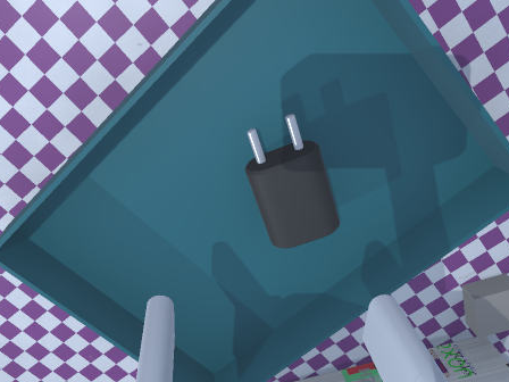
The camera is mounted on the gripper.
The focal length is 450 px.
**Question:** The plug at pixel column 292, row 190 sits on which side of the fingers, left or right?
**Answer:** right

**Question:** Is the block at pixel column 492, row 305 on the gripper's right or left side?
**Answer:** right

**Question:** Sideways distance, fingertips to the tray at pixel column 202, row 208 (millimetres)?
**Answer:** left 21 mm

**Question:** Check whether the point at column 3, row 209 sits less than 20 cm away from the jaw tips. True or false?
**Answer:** true

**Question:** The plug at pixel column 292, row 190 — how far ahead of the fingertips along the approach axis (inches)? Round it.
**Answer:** around 3 in

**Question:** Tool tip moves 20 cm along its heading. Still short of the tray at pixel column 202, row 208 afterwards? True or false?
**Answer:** false

